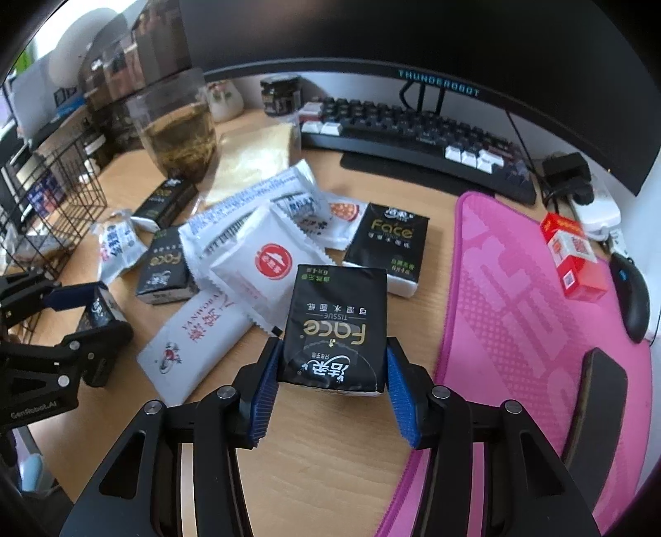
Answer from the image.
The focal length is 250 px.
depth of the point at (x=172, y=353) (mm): 134
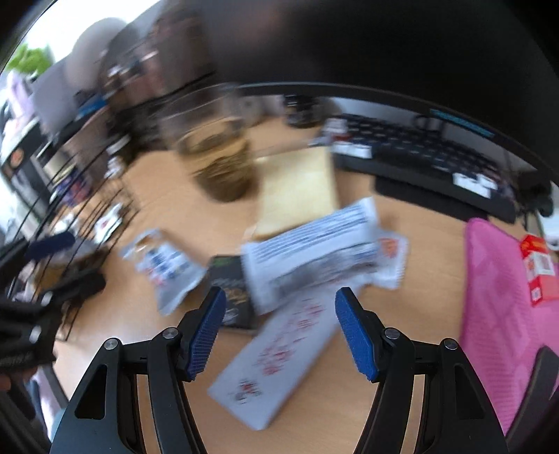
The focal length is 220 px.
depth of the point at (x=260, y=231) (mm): 195
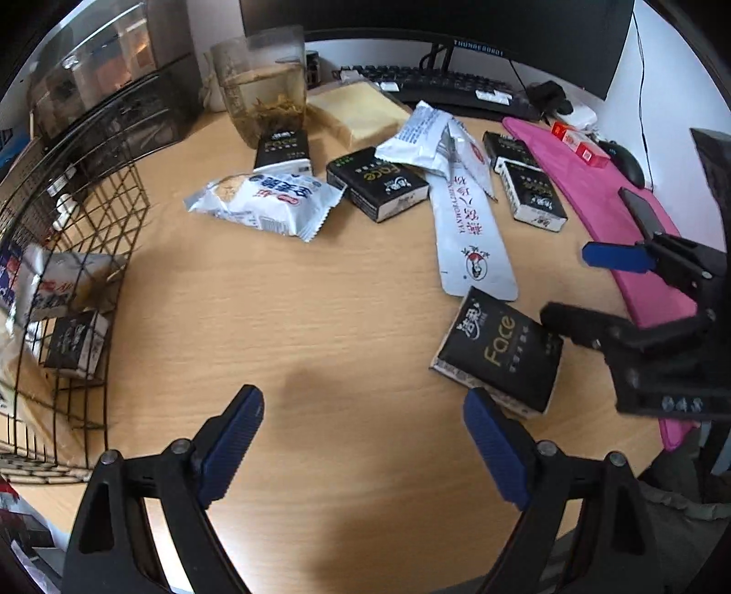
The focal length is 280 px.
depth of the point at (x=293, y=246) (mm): 174
